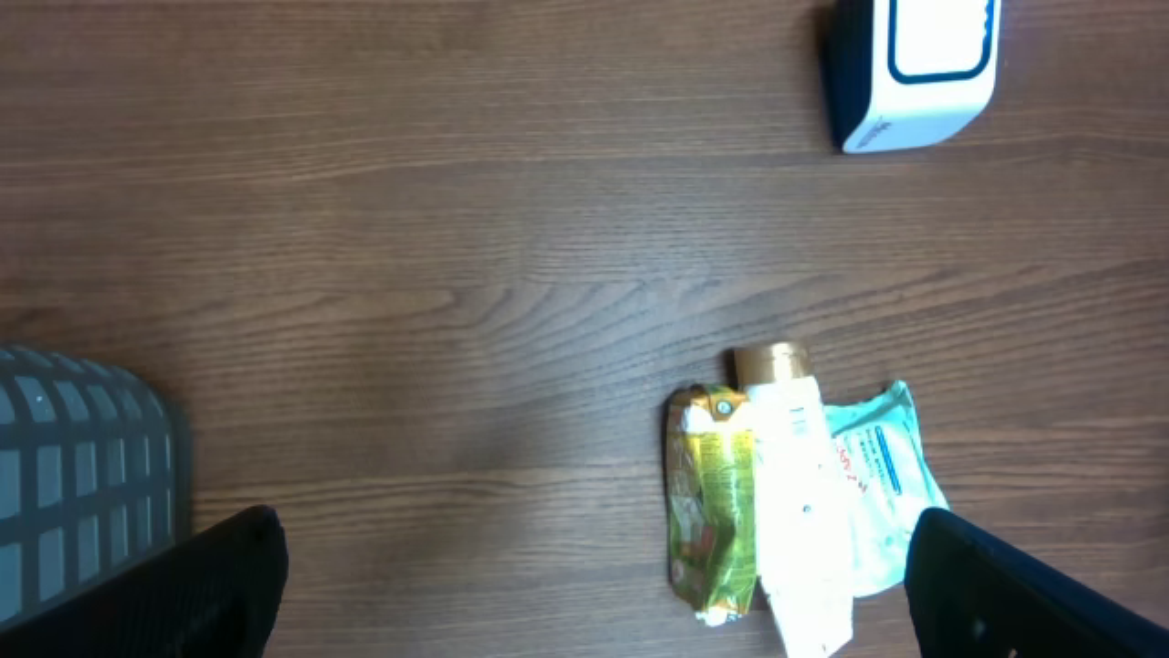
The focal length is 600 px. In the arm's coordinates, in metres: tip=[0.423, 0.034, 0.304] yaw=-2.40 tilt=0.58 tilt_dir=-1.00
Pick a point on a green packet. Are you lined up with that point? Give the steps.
Green packet: at (707, 430)
Going straight down, the gripper lands at: (533, 431)
Gap right in the image ≈ 0.103 m
Gap up in the image ≈ 0.005 m
Image right, in the arm's axes = (cos(yaw), sin(yaw)) = (cos(-2.40), sin(-2.40)) = (-0.737, -0.675)
Image up, in the arm's axes = (-sin(yaw), cos(yaw)) = (0.675, -0.737)
Move = gap right × image right + gap up × image up = 0.103 × (-0.737, -0.675) + 0.005 × (0.675, -0.737) = (-0.073, -0.073) m
New position = tip + move = (0.423, 0.034) + (-0.073, -0.073) = (0.350, -0.039) m
Length of the move = √((-0.073)² + (-0.073)²) = 0.103 m
Lined up (within 0.02 m)? 0.103 ≥ 0.02, so no
